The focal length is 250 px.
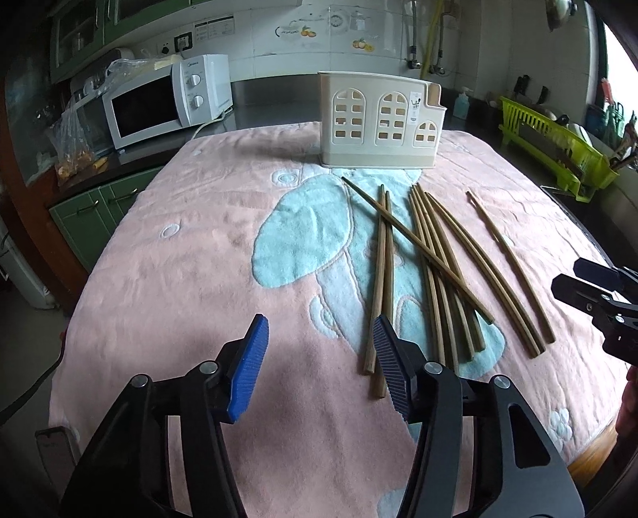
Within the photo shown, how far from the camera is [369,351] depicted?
0.155m

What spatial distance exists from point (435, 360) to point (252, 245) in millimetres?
187

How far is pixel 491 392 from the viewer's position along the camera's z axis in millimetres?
58

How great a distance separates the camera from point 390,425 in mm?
120

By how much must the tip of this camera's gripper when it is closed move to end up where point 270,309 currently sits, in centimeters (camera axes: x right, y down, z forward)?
(-3.8, 0.4, 4.9)

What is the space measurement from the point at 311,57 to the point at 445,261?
1053mm

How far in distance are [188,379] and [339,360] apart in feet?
0.358

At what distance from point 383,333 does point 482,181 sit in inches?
15.13

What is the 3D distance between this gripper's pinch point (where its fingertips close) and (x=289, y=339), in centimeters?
4.5

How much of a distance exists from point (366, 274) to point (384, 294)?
0.027m

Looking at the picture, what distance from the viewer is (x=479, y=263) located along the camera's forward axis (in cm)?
21.0

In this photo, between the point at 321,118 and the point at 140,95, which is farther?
the point at 140,95

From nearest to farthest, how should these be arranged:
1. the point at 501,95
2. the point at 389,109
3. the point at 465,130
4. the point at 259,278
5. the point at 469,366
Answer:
the point at 469,366 < the point at 259,278 < the point at 389,109 < the point at 465,130 < the point at 501,95

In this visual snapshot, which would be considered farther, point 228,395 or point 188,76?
point 188,76

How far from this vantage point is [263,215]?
0.855ft

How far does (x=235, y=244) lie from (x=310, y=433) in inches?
7.04

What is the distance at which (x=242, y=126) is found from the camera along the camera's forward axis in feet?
1.904

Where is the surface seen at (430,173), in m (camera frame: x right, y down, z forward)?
(0.173, -0.133, 0.346)

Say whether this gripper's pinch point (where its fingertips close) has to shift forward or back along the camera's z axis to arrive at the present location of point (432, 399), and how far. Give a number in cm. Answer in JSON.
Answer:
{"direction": "back", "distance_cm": 6.9}

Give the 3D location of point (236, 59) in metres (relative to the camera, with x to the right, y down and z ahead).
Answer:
(-0.361, -0.844, 0.747)

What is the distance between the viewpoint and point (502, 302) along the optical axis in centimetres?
17.9

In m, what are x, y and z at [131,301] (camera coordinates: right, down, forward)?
(-0.177, 0.041, 0.176)

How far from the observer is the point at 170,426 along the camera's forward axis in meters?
0.109

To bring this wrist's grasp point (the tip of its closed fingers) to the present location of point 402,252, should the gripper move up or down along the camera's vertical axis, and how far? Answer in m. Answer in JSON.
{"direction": "up", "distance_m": 0.040}

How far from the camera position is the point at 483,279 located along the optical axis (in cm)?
19.8

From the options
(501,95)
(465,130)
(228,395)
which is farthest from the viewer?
(501,95)

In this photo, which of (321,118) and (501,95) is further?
(501,95)
